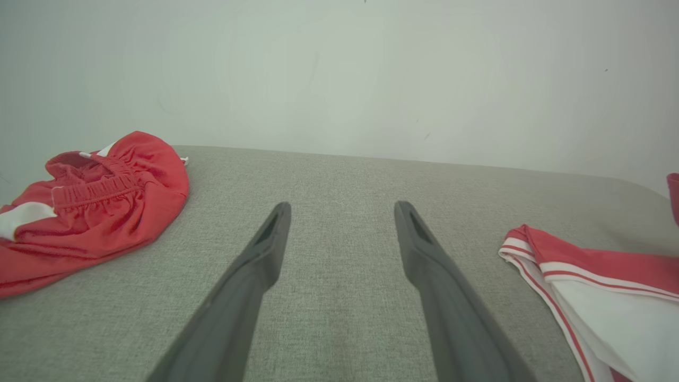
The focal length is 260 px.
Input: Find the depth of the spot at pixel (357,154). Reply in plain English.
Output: The spot at pixel (357,154) sits 63 cm from the camera.
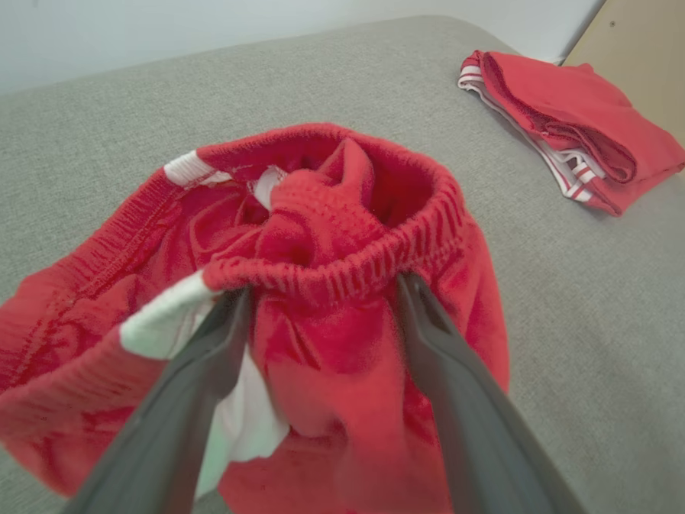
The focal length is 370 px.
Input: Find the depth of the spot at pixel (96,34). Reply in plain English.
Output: The spot at pixel (96,34) sits 38 cm from the camera.
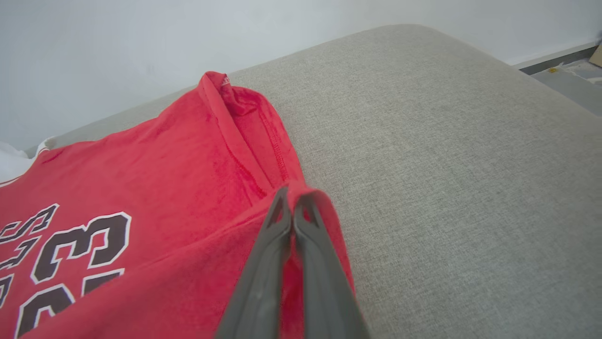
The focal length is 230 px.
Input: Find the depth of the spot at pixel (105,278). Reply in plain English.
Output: The spot at pixel (105,278) sits 15 cm from the camera.
